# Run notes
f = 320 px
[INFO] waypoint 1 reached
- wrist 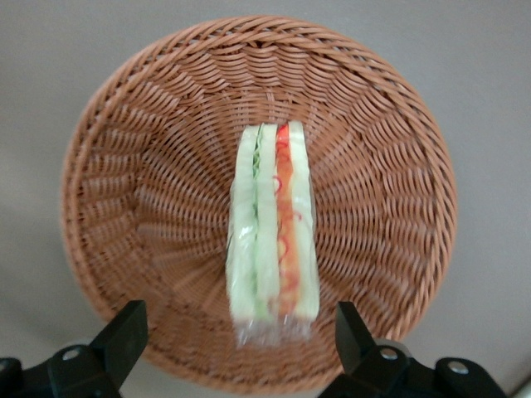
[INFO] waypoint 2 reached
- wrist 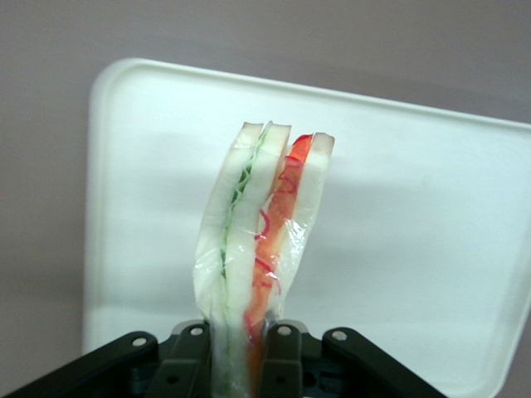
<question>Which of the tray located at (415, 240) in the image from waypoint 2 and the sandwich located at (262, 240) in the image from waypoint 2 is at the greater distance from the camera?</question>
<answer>the tray</answer>
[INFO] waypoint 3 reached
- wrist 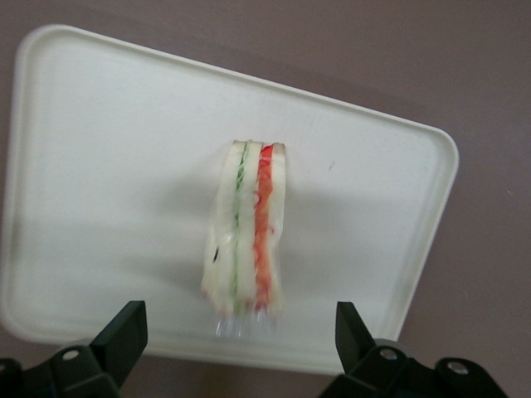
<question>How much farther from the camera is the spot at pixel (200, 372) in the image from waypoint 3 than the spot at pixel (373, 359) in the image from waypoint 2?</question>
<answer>0.231 meters</answer>
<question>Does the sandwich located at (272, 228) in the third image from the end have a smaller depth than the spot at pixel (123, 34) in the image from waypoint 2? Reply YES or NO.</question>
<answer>YES</answer>
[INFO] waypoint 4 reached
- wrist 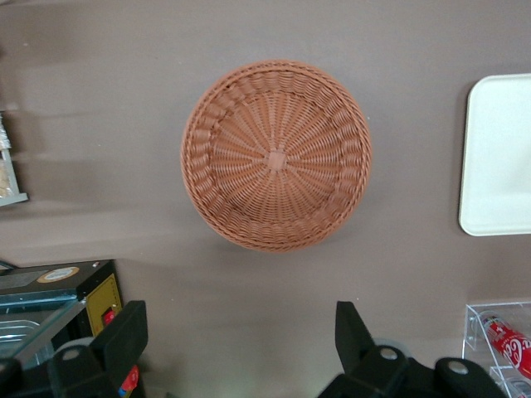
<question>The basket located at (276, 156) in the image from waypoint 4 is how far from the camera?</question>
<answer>0.536 meters</answer>
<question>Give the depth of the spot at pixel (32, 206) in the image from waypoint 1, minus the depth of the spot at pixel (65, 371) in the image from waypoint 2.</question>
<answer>0.203 meters</answer>
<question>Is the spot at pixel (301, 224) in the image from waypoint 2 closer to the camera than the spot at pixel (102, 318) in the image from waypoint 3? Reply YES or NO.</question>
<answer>YES</answer>
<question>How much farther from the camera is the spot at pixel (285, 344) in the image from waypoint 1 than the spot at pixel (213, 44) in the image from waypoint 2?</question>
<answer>0.060 meters</answer>
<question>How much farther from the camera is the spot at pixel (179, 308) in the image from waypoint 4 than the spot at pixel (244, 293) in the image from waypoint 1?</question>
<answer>0.435 meters</answer>
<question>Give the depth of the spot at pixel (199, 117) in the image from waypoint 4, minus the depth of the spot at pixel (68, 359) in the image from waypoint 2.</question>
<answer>0.205 meters</answer>
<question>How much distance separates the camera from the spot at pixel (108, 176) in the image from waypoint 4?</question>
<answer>0.557 meters</answer>
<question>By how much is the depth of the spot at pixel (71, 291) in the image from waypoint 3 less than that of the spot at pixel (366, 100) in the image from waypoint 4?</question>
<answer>0.238 meters</answer>
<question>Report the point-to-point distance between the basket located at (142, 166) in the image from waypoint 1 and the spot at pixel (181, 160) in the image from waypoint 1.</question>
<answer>0.035 meters</answer>
